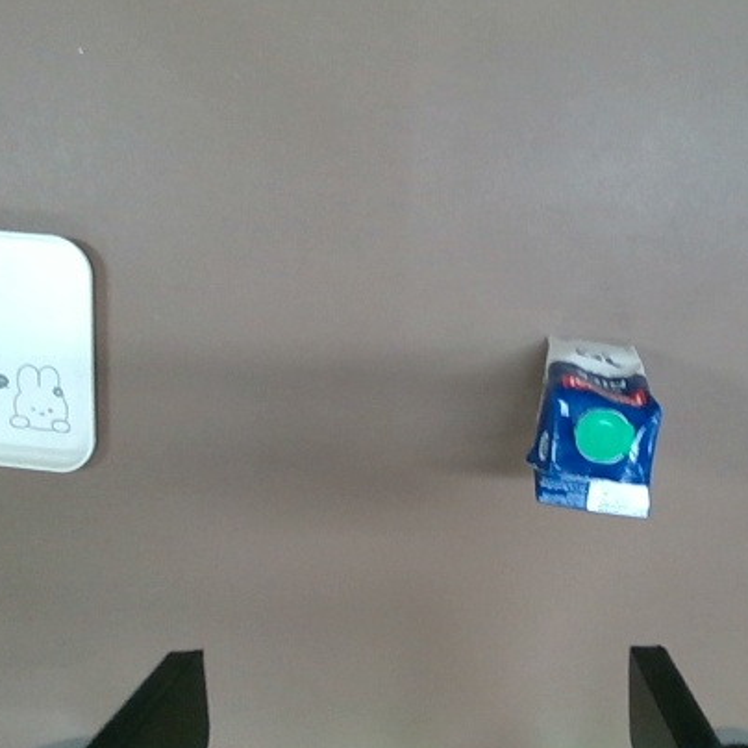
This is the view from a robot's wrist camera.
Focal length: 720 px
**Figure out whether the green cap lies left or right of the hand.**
Right

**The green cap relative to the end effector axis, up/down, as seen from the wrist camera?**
0.4 inches up

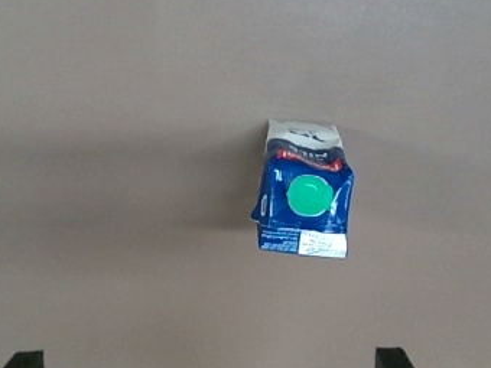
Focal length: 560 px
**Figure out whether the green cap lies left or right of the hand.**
Right

